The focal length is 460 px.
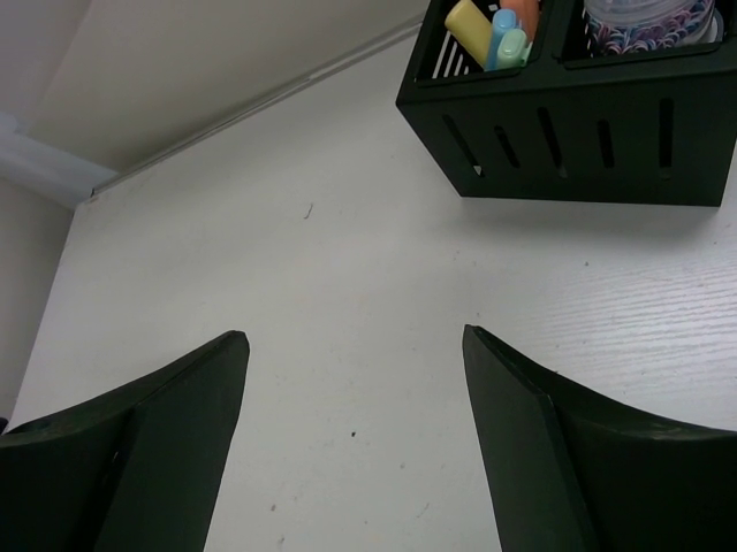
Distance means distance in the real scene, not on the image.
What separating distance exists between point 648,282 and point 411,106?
0.199 metres

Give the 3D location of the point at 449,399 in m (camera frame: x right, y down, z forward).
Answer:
(0.060, 0.092, 0.347)

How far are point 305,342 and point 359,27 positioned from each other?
394mm

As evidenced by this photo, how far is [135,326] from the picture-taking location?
0.597 metres

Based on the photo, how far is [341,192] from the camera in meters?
0.487

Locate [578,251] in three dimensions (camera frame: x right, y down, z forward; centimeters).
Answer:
(15.5, -2.1, 33.7)

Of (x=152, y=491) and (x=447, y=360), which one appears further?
(x=447, y=360)

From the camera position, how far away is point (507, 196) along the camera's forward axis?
376 mm

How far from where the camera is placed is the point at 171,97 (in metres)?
0.662

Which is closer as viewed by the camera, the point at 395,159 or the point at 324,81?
the point at 395,159

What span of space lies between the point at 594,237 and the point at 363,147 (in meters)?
0.262

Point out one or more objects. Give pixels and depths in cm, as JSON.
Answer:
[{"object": "yellow marker stick", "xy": [471, 17], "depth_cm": 30.9}, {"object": "grey-purple round roll", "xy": [645, 24], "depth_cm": 22.4}]

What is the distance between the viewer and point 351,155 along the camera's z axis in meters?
0.500

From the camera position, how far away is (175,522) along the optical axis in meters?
0.095

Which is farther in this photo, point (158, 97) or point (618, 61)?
point (158, 97)

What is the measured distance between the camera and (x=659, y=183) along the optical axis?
0.968ft

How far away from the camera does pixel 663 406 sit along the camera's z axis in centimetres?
27.7

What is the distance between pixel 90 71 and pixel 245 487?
58.8 cm
